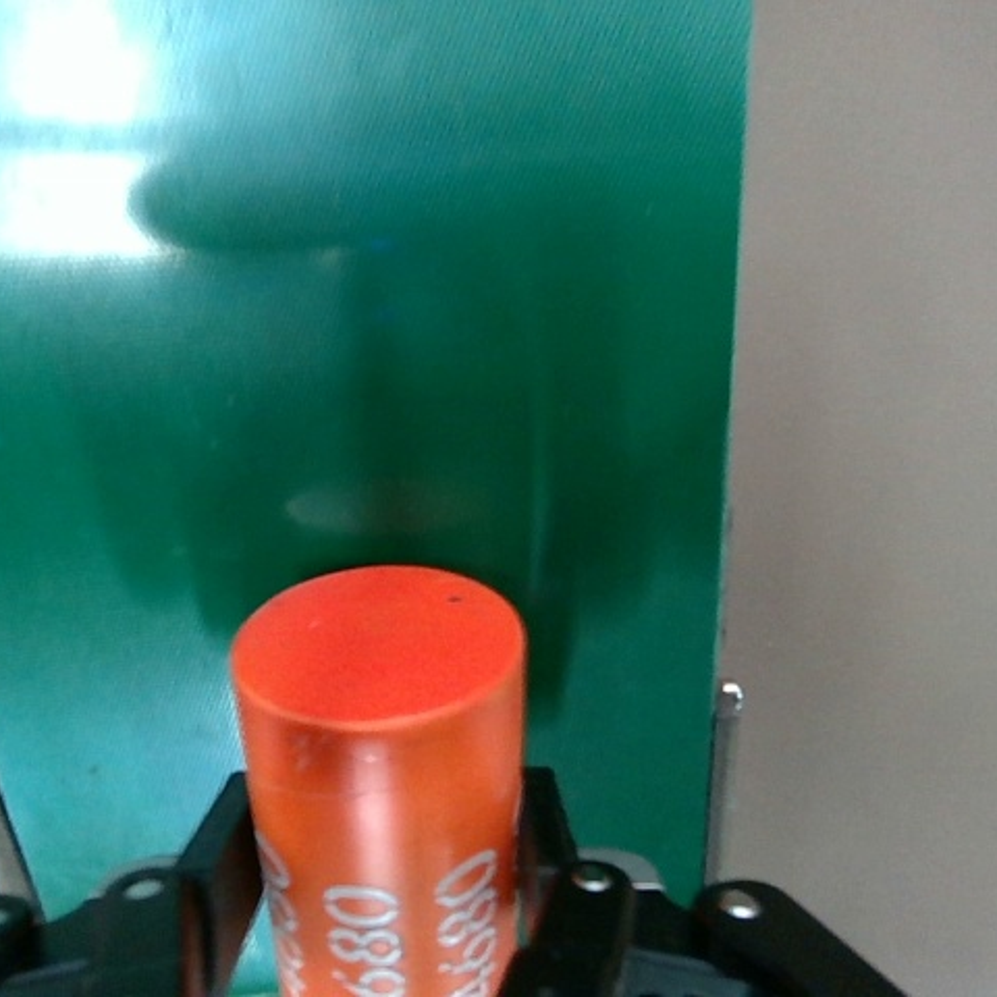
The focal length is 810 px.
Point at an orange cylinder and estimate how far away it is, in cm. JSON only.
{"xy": [381, 676], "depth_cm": 11.7}
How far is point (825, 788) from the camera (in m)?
0.269
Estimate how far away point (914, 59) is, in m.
0.191
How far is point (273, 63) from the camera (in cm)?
12.0
